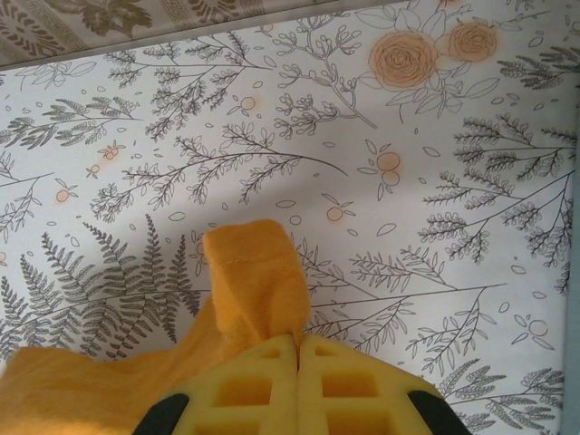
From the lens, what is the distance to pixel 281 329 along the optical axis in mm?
98

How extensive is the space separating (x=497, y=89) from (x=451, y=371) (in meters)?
0.16

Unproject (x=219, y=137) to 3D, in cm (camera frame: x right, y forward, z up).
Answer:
(-4.5, 22.0, 5.0)

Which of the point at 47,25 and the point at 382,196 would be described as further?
the point at 47,25

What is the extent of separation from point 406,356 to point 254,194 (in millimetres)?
121

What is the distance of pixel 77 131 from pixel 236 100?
0.11 meters

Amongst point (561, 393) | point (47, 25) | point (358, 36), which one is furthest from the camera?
point (47, 25)

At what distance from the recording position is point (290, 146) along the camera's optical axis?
0.695ft

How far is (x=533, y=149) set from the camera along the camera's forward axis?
0.19 meters

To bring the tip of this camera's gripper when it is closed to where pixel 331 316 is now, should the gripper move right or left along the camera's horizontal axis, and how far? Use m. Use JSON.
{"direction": "right", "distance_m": 0.019}

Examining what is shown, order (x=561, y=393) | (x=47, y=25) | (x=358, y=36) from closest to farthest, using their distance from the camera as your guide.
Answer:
(x=561, y=393) < (x=358, y=36) < (x=47, y=25)

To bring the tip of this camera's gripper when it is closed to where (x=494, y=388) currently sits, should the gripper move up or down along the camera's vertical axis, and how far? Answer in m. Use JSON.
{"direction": "down", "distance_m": 0.048}

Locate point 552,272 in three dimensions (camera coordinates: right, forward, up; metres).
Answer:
(0.132, 0.177, -0.028)

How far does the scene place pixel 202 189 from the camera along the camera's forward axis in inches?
8.47

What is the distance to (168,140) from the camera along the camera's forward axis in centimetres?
22.5

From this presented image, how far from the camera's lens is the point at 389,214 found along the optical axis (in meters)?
0.20

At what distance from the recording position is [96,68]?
245 millimetres

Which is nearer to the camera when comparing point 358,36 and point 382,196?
point 382,196

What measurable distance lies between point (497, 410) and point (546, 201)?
10.9cm

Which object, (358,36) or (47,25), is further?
(47,25)

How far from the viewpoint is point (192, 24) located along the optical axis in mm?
252

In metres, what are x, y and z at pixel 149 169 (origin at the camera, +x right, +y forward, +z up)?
(-0.090, 0.223, 0.030)

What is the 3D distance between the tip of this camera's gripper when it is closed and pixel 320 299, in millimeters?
100

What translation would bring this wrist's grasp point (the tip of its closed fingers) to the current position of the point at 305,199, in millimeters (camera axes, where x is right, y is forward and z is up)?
(6, 111, 46)

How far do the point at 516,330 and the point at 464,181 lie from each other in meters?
0.08

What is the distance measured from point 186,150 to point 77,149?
7.8 cm

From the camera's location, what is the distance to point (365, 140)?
20.6cm
